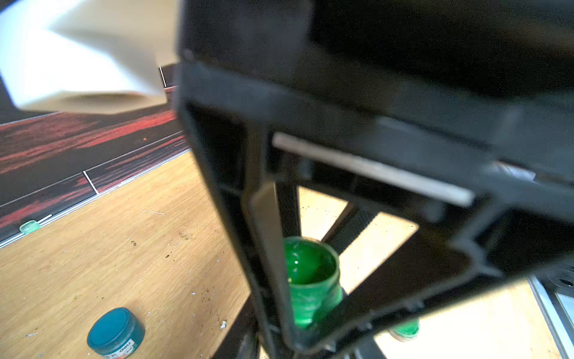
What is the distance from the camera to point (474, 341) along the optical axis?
0.201 metres

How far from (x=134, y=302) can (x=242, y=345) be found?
10.27 inches

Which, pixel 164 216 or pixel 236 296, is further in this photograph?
pixel 164 216

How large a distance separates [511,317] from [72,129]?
70.1cm

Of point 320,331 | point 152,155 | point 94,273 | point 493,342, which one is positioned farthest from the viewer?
point 152,155

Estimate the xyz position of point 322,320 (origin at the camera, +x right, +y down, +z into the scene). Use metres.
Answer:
(0.009, 0.041, 0.063)

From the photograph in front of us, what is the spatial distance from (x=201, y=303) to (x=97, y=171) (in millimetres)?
383

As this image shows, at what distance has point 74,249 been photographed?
11.80 inches

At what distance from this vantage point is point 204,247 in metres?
0.297

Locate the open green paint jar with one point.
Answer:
[310, 280]

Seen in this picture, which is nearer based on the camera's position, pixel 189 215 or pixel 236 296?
pixel 236 296

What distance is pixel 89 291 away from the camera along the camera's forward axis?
24.7cm

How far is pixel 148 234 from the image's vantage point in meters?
0.320

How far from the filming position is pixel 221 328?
0.214 metres

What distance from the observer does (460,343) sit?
0.658ft

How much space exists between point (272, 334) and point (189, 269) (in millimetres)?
257

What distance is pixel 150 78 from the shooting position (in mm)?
68

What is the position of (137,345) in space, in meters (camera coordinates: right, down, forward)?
(-0.155, 0.151, 0.198)
